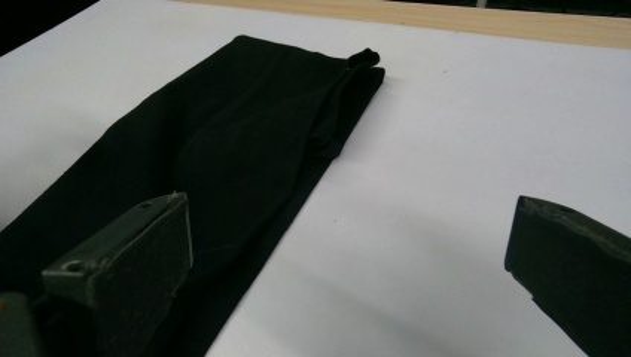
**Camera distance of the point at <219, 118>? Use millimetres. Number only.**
291

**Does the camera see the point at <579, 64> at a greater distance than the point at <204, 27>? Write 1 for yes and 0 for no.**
0

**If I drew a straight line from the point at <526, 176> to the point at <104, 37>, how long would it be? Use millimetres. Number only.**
554

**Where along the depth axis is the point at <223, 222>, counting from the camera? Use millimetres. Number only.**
221

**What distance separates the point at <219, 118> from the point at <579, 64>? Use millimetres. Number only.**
303

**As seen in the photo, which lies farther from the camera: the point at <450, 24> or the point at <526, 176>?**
point at <450, 24>

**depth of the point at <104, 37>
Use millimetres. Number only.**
470

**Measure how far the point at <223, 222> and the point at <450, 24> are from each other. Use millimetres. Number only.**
337

